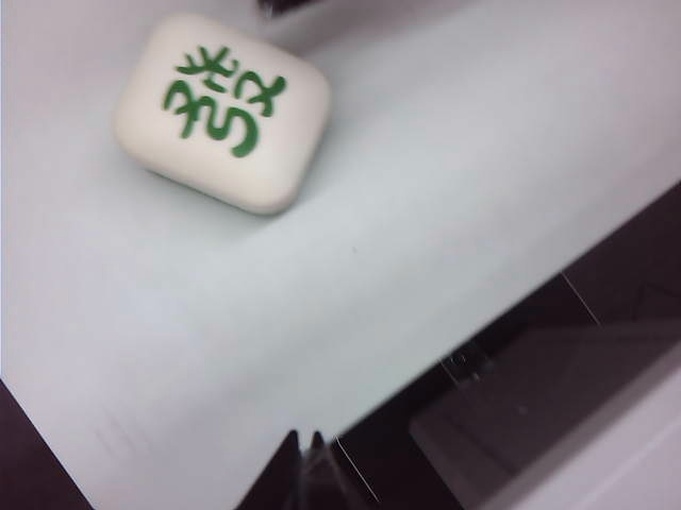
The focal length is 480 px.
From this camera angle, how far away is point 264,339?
29.6 centimetres

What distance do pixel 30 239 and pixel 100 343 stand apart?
7.3 cm

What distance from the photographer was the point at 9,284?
0.916ft

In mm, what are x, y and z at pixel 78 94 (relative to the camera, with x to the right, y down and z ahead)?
(-165, -99, 295)

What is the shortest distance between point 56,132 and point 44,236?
0.063m

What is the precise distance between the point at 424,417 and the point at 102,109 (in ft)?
2.286

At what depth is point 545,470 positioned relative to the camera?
0.803 feet

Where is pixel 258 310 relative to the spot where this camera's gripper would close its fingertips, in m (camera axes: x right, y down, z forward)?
(-0.047, -0.004, 0.202)

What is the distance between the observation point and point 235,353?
294mm

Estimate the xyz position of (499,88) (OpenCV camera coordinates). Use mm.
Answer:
(103, -115, 332)

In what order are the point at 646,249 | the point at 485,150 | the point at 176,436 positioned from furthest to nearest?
the point at 646,249 → the point at 485,150 → the point at 176,436

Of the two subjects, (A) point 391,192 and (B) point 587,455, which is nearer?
(B) point 587,455

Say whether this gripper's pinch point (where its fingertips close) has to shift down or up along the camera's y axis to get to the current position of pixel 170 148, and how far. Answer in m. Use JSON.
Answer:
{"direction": "up", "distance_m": 0.092}

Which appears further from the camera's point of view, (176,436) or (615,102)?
(615,102)

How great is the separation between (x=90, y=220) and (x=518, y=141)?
10.95 inches

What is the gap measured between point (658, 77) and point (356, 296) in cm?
27.1

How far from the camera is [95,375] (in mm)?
281

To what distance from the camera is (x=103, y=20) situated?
0.988 ft

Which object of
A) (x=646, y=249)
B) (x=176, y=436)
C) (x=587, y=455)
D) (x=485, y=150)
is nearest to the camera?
(x=587, y=455)

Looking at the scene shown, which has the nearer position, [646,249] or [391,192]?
[391,192]

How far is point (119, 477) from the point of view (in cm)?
27.9

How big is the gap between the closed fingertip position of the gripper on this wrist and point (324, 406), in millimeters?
211

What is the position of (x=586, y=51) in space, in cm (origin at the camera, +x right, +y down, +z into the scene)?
(16.8, -14.5, 34.4)

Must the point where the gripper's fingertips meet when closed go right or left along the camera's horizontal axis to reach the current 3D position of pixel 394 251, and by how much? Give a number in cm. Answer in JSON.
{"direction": "right", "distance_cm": 3.8}

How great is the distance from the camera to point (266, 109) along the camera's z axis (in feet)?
0.823

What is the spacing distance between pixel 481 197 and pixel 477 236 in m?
0.027

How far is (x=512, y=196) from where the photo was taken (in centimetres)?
32.6
